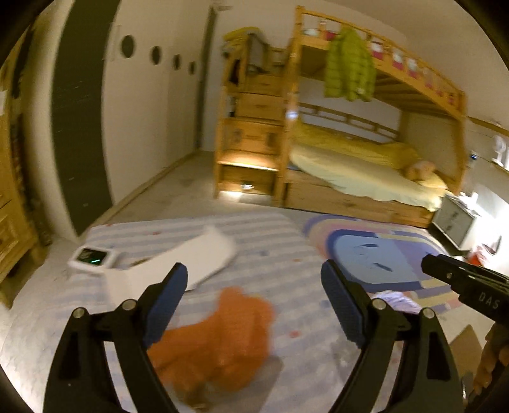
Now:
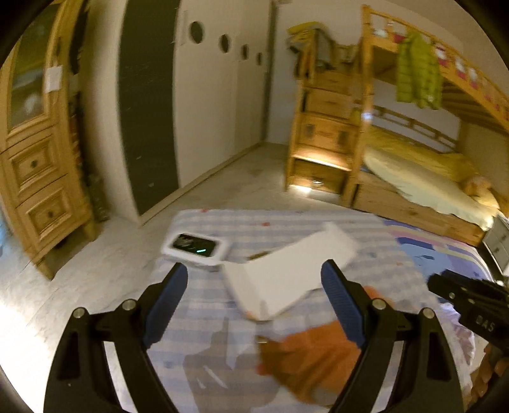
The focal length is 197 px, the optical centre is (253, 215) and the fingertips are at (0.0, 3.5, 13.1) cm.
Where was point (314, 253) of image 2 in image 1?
[190, 256]
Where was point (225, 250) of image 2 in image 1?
[113, 259]
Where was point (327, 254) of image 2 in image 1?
[200, 257]
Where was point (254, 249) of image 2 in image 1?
[139, 257]
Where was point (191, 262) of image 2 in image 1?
[87, 272]
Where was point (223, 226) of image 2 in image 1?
[120, 238]
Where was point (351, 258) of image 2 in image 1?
[228, 259]
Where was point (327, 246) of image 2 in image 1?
[204, 249]
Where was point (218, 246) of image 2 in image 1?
[108, 255]
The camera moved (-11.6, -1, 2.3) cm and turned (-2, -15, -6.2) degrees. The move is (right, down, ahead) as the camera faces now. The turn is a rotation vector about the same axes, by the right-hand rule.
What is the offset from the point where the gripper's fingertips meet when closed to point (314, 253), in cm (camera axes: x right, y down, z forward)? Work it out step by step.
Match in image 1: (190, 256)
Lens distortion: too large to triangulate
Depth ≈ 28.6 cm
Right of the camera ≈ 9.2 cm
Down from the camera ≈ 5.8 cm
From the fingertips = (right, down, depth) − fingertips = (9.2, 5.8, 28.6) − (0.0, 3.5, 13.1) = (9.2, 2.3, 15.5) cm
Is that point where the fingertips would close? no
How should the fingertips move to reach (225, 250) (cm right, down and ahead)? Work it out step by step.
Match in image 1: (113, 259)
Lens distortion: too large to triangulate
Depth ≈ 27.2 cm
Right of the camera ≈ -4.0 cm
Down from the camera ≈ 4.9 cm
From the fingertips = (right, down, depth) − fingertips = (-4.0, 4.9, 27.2) − (0.0, 3.5, 13.1) = (-4.0, 1.4, 14.1) cm
Is that point where the fingertips would close? no
